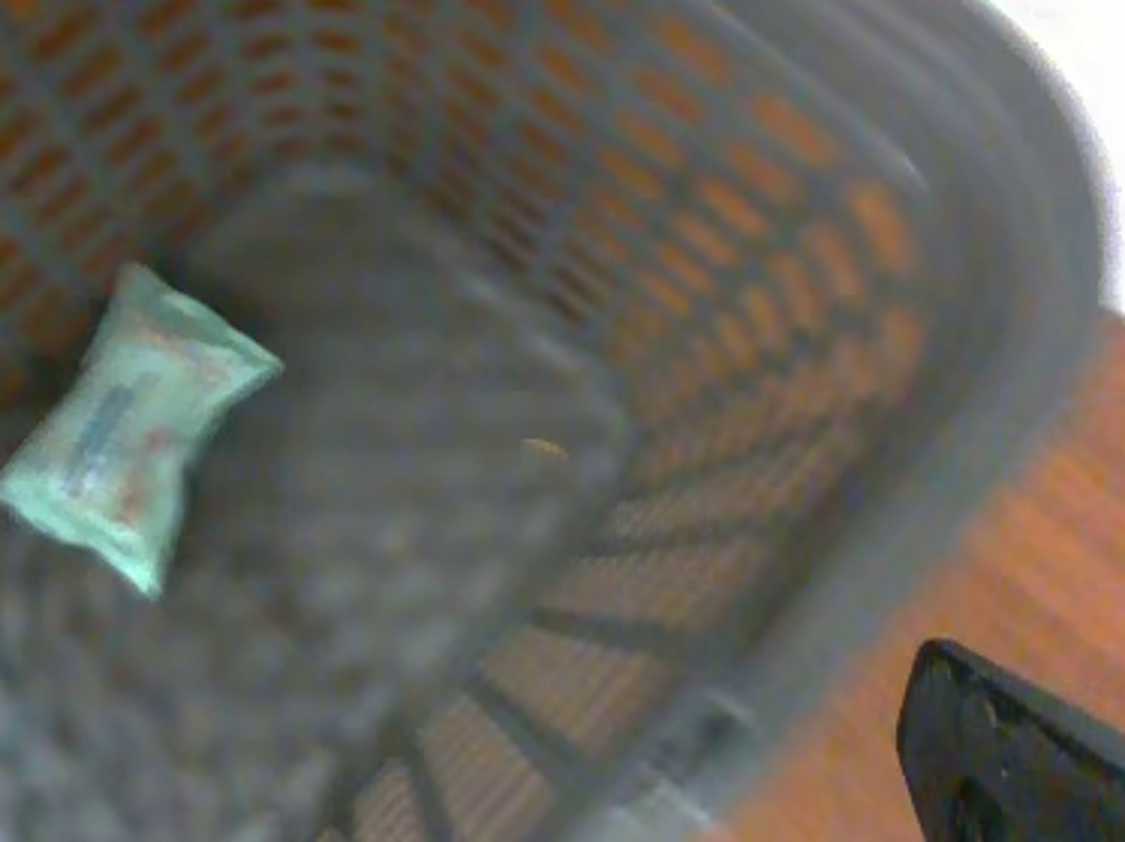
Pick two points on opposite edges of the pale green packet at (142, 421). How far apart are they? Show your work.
Physical size ≈ 11.3 cm
Edge pixels: (71, 543), (208, 310)
Size in the image = √((208 - 71)² + (543 - 310)²) = 270 px
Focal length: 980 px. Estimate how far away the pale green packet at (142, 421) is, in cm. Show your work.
Distance = focal length · physical size / size in the image = 980 · 11.3 / 270 = 41.0 cm
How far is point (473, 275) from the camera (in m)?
0.460
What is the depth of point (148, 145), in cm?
38.7
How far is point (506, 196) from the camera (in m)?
0.399
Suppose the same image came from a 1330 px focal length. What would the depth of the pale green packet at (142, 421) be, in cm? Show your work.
Distance = focal length · physical size / size in the image = 1330 · 11.3 / 270 = 55.7 cm
